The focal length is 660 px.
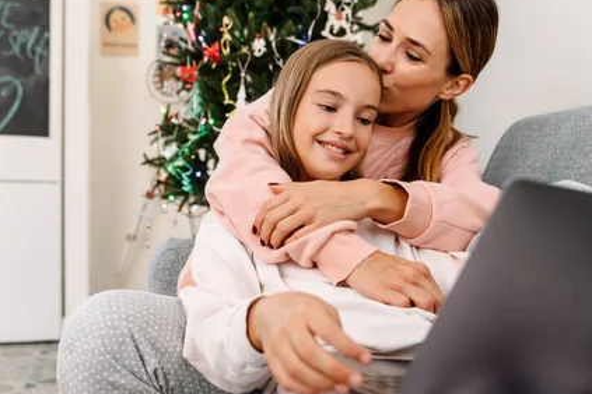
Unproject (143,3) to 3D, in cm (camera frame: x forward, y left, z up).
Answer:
(377, 88, 112)

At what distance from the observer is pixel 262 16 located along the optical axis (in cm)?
223

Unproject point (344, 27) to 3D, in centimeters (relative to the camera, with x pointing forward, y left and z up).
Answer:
(228, -17, 60)

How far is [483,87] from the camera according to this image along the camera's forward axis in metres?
2.19

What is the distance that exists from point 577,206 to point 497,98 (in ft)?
5.60

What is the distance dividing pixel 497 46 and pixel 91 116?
2.49 meters

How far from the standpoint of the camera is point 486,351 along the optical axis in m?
0.59

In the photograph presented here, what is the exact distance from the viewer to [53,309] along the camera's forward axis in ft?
11.2

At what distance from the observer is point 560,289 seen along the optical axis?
1.84 ft

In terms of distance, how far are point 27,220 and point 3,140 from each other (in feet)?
1.36

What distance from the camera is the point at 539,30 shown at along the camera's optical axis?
1830mm

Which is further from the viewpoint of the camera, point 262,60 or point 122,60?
point 122,60

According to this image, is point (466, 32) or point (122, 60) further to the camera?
point (122, 60)

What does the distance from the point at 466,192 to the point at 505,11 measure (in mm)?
1140

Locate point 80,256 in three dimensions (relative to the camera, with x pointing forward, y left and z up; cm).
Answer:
(345, 112, -31)

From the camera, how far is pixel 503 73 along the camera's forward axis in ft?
6.75

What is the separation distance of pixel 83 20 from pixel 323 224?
282 centimetres

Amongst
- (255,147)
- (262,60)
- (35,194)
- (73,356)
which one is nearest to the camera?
(73,356)

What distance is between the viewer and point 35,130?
3.30m

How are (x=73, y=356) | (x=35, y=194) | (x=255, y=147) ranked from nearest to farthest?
(x=73, y=356) < (x=255, y=147) < (x=35, y=194)

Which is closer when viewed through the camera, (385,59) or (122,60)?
(385,59)

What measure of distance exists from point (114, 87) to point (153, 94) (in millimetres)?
231

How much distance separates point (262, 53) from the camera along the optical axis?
2212 mm
